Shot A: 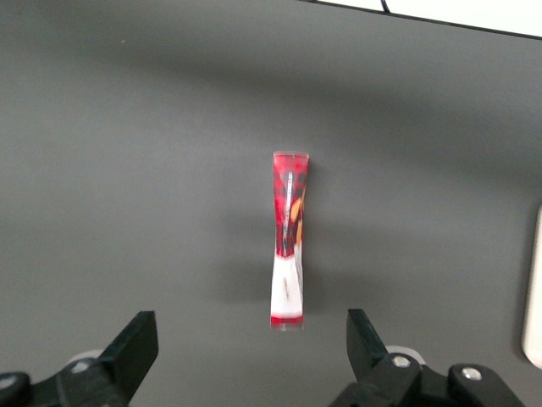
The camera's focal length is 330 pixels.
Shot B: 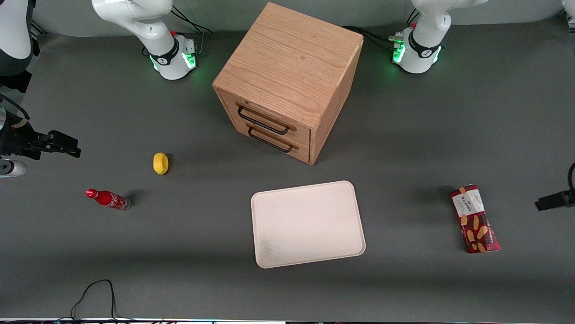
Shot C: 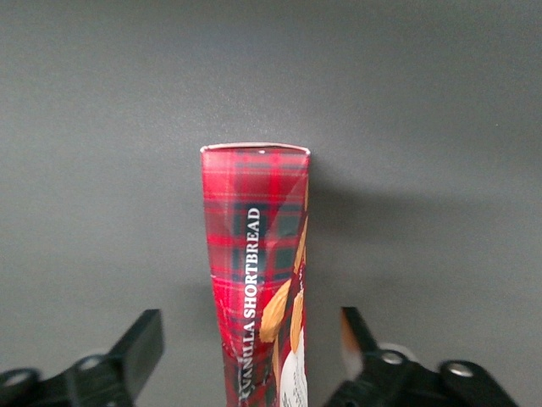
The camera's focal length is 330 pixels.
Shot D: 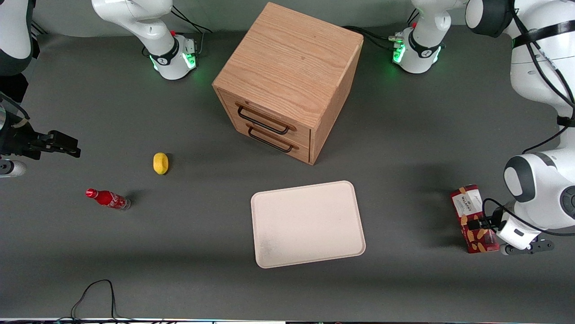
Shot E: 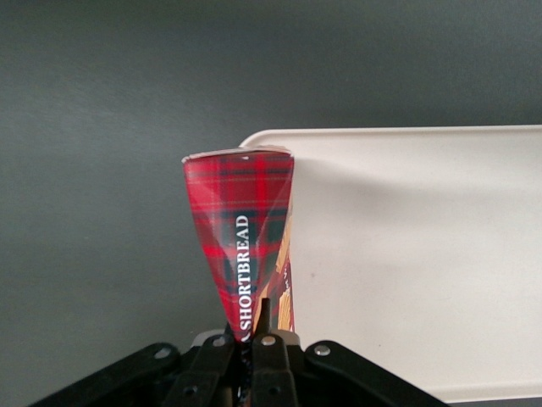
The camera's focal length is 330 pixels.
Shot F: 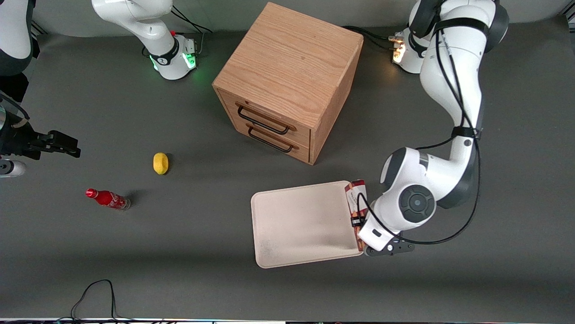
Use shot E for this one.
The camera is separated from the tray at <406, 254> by 30.0cm.
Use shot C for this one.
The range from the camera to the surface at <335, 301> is 23.2cm.
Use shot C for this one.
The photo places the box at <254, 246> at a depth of 11.6cm.
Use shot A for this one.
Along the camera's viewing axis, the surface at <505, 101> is 46.3cm out.
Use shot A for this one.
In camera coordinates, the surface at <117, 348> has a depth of 11.5cm.
